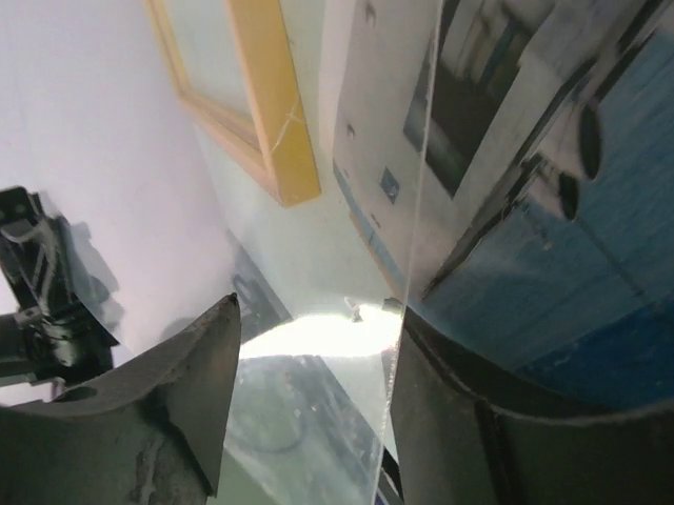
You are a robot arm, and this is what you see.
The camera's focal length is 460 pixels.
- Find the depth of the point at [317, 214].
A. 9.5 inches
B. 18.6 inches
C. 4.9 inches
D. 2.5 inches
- A
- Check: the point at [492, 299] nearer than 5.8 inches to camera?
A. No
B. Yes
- B
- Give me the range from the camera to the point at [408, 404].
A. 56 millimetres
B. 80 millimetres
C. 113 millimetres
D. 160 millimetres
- C
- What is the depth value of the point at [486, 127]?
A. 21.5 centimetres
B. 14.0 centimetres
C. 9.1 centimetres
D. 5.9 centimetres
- C
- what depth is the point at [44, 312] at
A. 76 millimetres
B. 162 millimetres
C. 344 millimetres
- C
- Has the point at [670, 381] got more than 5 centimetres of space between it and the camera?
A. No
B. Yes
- B
